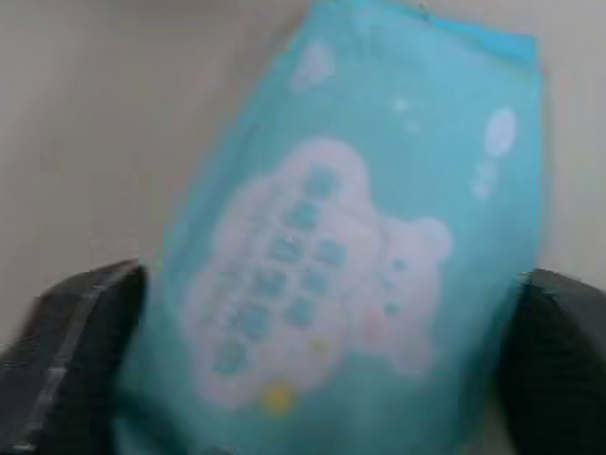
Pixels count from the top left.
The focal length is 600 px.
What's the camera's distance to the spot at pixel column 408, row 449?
3.0 inches

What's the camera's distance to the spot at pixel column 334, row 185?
3.3 inches

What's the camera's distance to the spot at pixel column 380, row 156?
3.4 inches

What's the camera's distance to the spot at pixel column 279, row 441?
2.8 inches

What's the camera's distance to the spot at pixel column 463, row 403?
3.3 inches

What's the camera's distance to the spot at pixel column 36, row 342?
2.7 inches

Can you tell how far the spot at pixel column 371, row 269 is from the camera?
3.1 inches

